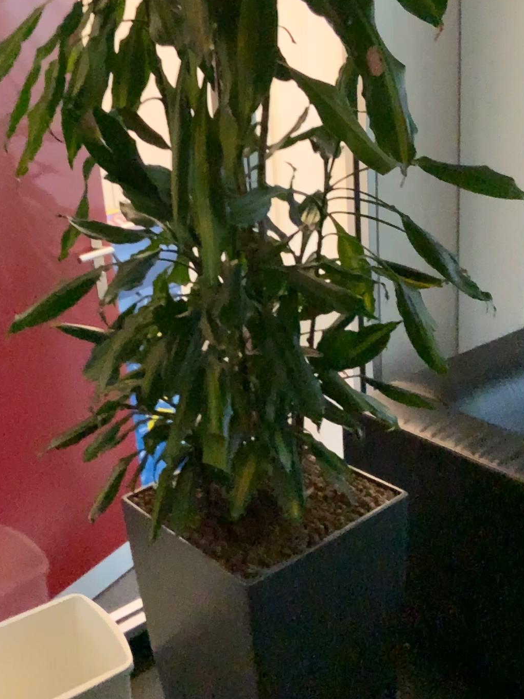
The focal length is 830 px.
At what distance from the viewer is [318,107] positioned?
3.67 feet

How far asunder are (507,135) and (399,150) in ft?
5.43

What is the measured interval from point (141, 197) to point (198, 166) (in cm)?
24

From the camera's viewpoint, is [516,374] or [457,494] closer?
[457,494]

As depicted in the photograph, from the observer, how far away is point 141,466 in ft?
4.76

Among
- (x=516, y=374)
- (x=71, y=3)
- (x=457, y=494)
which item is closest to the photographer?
(x=71, y=3)

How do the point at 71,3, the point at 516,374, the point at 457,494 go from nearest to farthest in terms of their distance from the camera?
1. the point at 71,3
2. the point at 457,494
3. the point at 516,374

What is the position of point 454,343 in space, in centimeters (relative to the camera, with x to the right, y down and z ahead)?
(61, -2, 266)

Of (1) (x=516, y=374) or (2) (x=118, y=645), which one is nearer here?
(2) (x=118, y=645)

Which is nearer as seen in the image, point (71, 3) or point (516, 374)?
point (71, 3)

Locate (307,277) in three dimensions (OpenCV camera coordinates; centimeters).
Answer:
(7, -11, 128)

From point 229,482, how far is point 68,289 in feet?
1.46

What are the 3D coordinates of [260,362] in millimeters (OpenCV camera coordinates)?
(-2, 19, 1185)

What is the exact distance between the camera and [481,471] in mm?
1840

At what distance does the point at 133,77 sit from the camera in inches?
49.0

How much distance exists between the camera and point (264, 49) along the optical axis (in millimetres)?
916

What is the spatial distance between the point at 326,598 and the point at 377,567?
14cm

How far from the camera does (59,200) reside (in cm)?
223

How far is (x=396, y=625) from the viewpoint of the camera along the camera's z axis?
65.7 inches

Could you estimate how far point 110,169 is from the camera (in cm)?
125

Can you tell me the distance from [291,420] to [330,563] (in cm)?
28

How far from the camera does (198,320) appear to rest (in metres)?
1.16

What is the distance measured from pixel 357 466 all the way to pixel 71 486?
91 centimetres
